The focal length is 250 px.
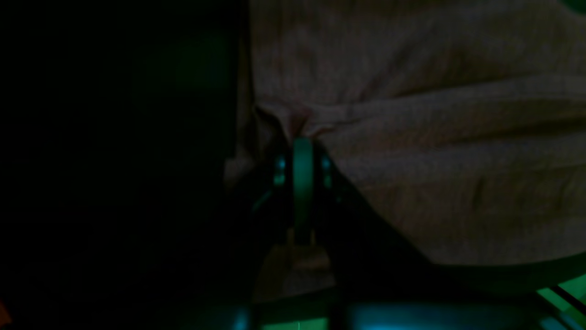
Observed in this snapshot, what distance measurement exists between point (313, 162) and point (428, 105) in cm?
8.5

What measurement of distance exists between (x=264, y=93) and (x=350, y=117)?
4.9 cm

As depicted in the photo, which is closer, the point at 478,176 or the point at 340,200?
the point at 340,200

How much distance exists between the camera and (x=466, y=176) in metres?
0.148

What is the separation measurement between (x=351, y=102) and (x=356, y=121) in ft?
0.035

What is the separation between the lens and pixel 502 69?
138 mm

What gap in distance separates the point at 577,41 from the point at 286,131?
0.172m

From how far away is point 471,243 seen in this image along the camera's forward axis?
0.521 ft

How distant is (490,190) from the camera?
0.153 m

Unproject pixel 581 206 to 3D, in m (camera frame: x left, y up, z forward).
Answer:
(-0.180, -0.025, 0.154)

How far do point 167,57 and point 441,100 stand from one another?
15.0cm

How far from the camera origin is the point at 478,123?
0.467ft

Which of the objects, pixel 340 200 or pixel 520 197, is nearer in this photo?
pixel 340 200

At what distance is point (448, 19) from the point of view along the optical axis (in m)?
0.132

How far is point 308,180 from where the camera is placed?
9.5cm

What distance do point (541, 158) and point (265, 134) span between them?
0.164 metres

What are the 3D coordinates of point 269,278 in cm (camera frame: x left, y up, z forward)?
(1.8, -6.9, 15.6)

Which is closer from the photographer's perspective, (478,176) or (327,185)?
(327,185)

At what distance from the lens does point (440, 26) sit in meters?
0.132

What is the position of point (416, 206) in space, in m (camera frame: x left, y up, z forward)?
(-0.072, -0.023, 0.151)

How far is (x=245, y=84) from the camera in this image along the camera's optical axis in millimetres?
133
